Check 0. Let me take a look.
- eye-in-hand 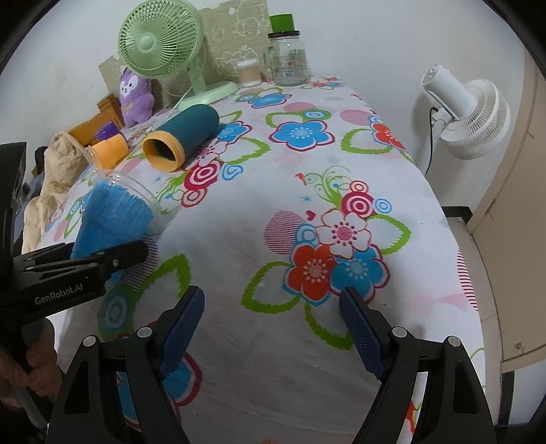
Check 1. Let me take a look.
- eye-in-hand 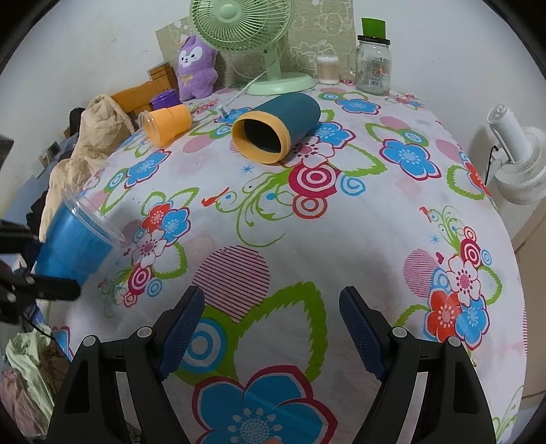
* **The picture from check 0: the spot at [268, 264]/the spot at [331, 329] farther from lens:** the spot at [268, 264]
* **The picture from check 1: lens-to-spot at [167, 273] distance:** 0.154 m
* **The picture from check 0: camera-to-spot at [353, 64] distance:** 0.423 m
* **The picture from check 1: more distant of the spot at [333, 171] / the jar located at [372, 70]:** the jar located at [372, 70]
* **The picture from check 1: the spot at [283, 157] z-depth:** 0.221 m
